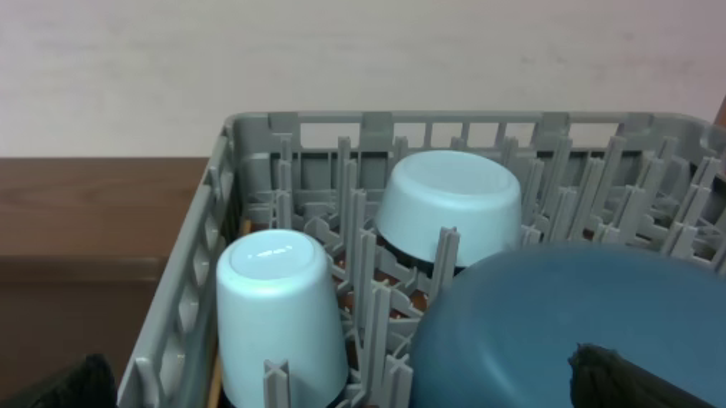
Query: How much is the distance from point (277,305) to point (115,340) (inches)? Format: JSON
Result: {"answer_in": 6.8}
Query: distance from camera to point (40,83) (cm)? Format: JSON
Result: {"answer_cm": 53.8}
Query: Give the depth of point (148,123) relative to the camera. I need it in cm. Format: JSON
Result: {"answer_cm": 57.3}
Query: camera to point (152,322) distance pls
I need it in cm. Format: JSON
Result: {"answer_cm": 19.8}
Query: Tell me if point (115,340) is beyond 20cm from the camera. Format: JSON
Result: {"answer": true}
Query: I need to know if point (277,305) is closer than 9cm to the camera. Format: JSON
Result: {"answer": false}
